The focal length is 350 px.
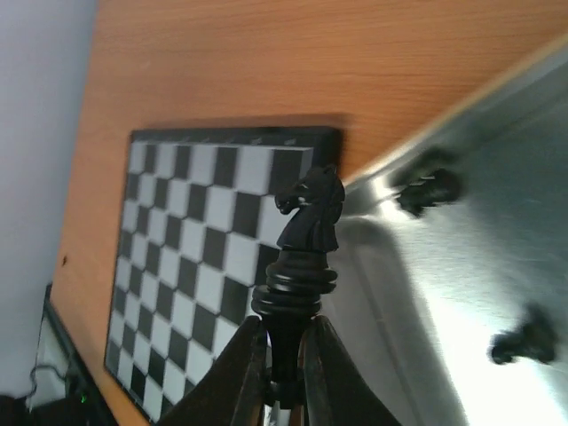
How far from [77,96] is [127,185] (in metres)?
0.348

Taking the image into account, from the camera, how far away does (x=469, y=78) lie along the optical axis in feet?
0.541

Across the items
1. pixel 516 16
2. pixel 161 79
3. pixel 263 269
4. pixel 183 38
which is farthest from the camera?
pixel 161 79

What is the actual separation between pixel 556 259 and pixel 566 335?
3.0cm

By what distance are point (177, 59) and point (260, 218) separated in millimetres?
224

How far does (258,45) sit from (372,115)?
125mm

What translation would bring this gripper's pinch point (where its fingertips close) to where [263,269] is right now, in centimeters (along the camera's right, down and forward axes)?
(-1.5, 0.6, 13.7)

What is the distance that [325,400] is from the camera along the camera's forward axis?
0.054 meters

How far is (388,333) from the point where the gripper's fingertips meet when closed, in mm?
109

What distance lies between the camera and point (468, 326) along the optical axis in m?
0.159

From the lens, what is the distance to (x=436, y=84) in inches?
6.93

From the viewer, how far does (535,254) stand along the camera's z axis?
0.143 meters

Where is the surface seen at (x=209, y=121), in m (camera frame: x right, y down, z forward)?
(-0.067, -0.081, 0.312)

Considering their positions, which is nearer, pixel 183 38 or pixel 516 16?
pixel 516 16

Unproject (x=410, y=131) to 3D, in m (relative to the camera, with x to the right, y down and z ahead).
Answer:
(0.067, -0.042, 0.184)

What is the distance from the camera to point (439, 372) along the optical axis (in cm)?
16.6

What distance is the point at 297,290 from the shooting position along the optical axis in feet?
0.270

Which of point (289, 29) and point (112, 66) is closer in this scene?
point (289, 29)

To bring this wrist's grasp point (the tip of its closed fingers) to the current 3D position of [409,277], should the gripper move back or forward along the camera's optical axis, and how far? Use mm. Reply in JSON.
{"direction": "forward", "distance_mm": 83}

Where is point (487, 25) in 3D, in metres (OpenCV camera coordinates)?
(0.096, -0.087, 0.161)

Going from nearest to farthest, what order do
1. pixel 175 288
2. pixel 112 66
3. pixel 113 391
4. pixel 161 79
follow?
pixel 175 288
pixel 161 79
pixel 113 391
pixel 112 66

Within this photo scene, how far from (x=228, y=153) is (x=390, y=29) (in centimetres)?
13.6

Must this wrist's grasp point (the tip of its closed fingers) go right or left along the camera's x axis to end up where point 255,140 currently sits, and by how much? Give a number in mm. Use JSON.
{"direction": "left", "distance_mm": 21}

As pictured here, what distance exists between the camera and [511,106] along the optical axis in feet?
0.485

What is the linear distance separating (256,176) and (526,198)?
15.5 cm

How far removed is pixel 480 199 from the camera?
157 millimetres

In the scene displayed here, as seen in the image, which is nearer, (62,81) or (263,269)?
(263,269)
